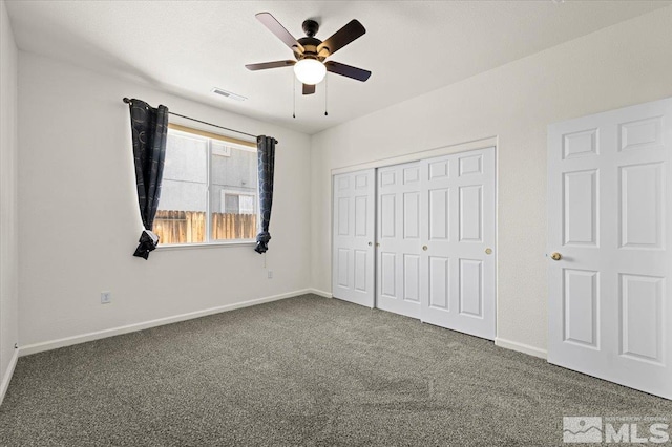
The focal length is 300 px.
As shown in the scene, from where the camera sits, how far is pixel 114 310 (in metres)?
3.22

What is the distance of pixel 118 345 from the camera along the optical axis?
2.94 m

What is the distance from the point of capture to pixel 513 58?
2.85 meters

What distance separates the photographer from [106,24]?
2.40m

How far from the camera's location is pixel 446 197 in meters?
3.48

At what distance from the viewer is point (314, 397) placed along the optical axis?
2.07 meters

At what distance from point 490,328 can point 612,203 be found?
1.58 meters

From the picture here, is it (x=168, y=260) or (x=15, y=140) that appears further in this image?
(x=168, y=260)

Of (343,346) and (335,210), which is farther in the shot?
(335,210)

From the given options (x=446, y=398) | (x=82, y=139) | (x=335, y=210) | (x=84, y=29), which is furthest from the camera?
(x=335, y=210)

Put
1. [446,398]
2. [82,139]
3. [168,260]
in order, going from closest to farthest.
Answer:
[446,398] → [82,139] → [168,260]

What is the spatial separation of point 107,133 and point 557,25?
4356mm

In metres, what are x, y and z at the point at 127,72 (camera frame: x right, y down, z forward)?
(-2.20, -1.59, 3.14)

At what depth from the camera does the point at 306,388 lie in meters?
2.18

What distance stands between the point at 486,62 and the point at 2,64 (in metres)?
4.01

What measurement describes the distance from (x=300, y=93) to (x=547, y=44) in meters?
2.52

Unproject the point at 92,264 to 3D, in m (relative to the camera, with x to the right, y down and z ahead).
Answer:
(-2.53, 0.43, 3.09)

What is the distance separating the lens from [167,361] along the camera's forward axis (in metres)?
2.61

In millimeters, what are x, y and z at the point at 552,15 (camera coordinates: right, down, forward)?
(1654, -1590, 2266)

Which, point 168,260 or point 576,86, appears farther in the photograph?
point 168,260

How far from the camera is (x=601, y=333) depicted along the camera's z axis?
237 cm

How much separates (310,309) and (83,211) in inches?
113

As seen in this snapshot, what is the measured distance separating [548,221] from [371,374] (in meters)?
2.06
